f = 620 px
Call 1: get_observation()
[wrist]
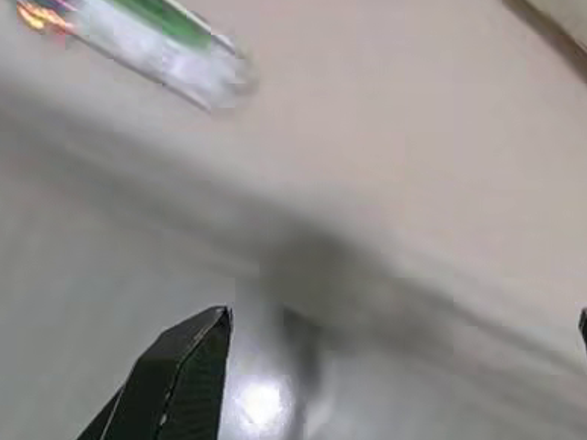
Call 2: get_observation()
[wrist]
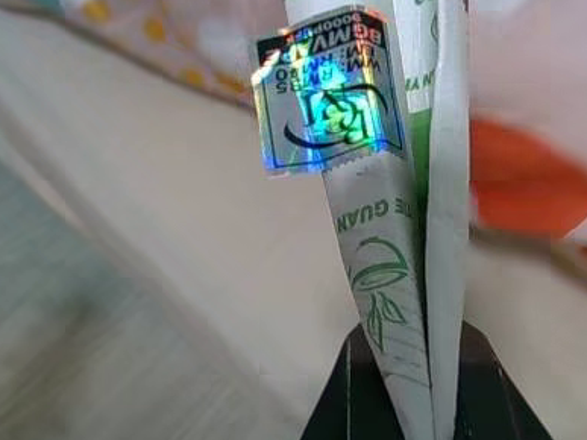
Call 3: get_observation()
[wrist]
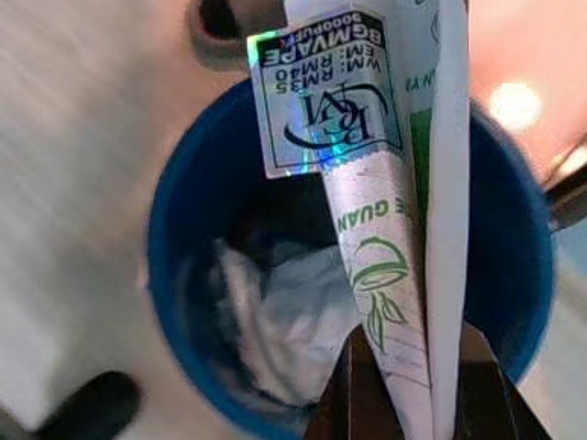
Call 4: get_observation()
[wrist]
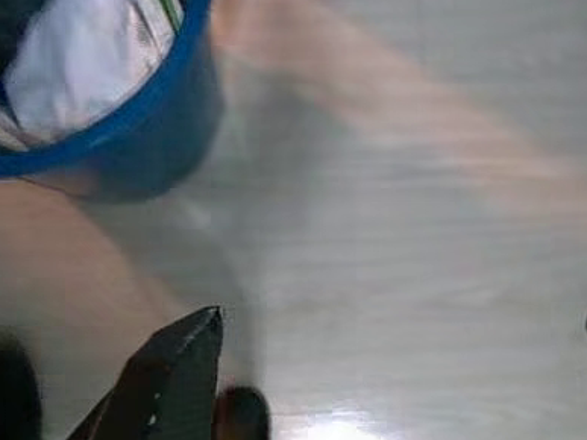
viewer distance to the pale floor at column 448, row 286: 23.5 inches.
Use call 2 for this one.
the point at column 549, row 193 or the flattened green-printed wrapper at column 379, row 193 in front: The flattened green-printed wrapper at column 379, row 193.
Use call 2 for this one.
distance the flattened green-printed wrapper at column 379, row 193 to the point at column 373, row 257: 0.3 inches.
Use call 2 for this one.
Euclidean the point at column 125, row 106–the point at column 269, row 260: 4.6 inches.
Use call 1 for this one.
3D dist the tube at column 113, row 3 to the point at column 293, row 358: 18.6 inches.
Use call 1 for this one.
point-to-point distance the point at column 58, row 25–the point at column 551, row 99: 8.7 inches.
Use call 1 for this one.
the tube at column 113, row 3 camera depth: 11.0 inches.
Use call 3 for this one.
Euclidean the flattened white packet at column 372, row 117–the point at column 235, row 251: 22.1 inches.
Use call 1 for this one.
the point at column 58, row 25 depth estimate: 10.9 inches.
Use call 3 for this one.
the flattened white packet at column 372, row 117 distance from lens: 3.4 inches.
